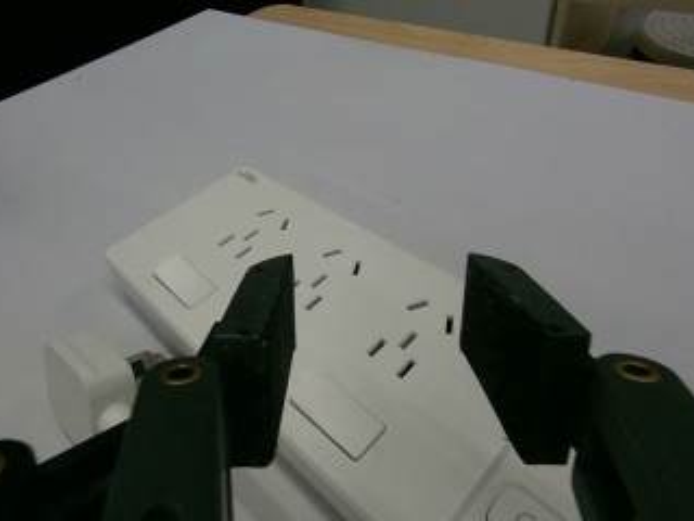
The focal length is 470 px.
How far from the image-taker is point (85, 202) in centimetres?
28.1

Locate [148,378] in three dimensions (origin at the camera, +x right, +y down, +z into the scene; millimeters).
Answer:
(-29, 17, 67)

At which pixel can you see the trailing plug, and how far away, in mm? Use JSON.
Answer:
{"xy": [85, 380], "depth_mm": 145}

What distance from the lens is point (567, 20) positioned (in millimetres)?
1223

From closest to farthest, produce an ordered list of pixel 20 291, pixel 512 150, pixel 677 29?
pixel 20 291 < pixel 512 150 < pixel 677 29

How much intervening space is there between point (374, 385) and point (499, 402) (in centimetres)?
6.5

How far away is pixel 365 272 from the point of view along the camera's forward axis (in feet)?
0.600

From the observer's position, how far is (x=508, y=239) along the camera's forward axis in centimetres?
22.3

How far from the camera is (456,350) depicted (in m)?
0.154

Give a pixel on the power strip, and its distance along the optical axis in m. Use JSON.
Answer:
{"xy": [315, 315], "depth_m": 0.171}

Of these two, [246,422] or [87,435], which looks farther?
[87,435]

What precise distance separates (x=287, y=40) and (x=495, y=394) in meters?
0.424

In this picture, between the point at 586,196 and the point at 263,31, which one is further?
the point at 263,31

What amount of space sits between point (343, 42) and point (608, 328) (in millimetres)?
338

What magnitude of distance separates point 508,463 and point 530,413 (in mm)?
61

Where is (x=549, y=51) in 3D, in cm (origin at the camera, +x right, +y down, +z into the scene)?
(17.3, -17.9, 40.3)

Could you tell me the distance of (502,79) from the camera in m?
0.335

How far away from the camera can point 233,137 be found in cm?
31.7

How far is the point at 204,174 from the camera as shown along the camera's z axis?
0.949ft
